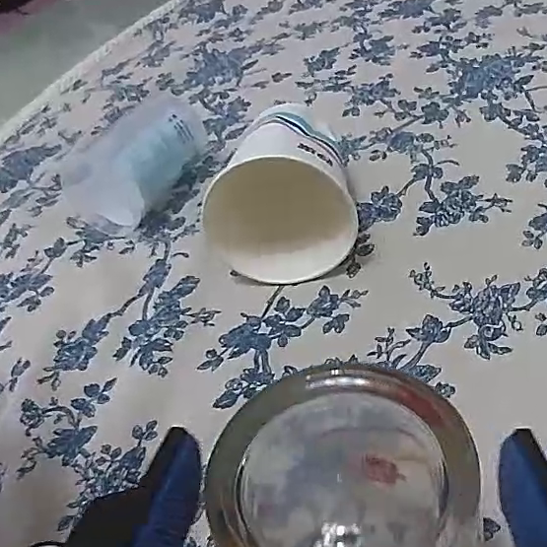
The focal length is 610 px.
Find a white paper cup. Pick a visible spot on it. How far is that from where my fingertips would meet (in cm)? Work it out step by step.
Where the fingertips would meet: at (354, 458), depth ≈ 12.9 cm
White paper cup: at (279, 216), depth ≈ 28.2 cm
Ahead = object depth - fingertip depth = 28.2 - 12.9 = 15.3 cm
Right of the fingertips ≈ -3.4 cm
Down from the fingertips ≈ -7.2 cm
Distance = √(ahead² + right² + down²) = √(15.3² + (-3.4)² + (-7.2)²) = 17.2 cm
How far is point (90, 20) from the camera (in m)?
0.732
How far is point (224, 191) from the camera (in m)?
0.268
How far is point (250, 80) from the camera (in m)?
0.475
